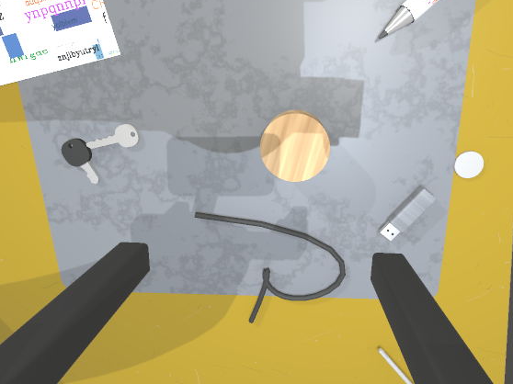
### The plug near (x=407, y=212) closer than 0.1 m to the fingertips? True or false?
False.

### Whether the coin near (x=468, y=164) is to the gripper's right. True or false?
True.

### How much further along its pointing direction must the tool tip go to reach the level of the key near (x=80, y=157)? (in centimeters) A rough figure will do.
Roughly 15 cm.

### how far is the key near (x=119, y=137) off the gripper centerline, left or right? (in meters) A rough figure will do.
0.13 m to the left.

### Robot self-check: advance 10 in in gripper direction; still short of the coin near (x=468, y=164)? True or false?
False.

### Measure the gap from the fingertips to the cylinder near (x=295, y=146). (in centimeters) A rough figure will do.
Roughly 12 cm.

